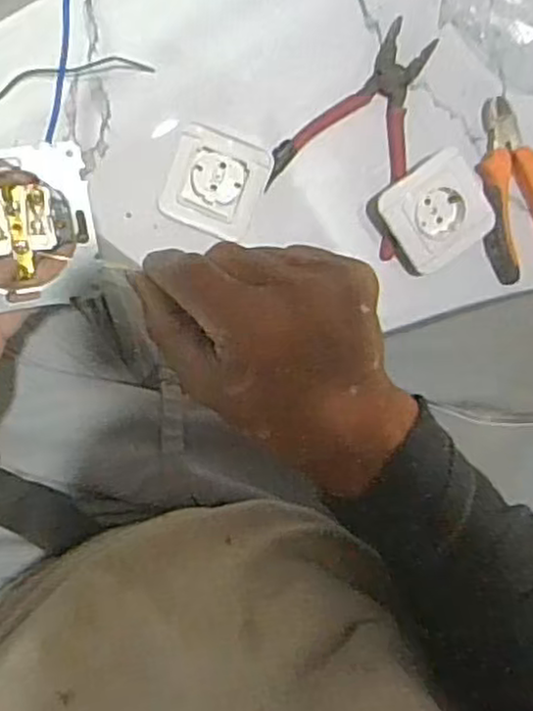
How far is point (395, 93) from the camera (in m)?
0.57
